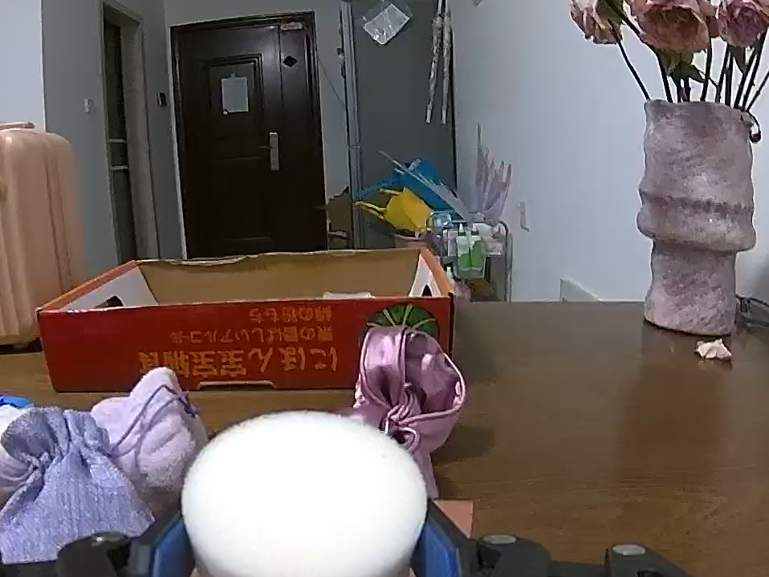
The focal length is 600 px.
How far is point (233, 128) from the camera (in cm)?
452.9
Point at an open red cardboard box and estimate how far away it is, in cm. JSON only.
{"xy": [247, 346], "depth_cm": 43.7}
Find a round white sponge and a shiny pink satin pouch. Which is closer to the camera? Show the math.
Round white sponge: pixel (303, 522), depth: about 11.2 cm
Shiny pink satin pouch: pixel (408, 386), depth: about 32.5 cm
Depths: 11.2 < 32.5
Closer to the camera: round white sponge
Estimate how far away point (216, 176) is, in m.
4.673
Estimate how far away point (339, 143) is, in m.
4.542
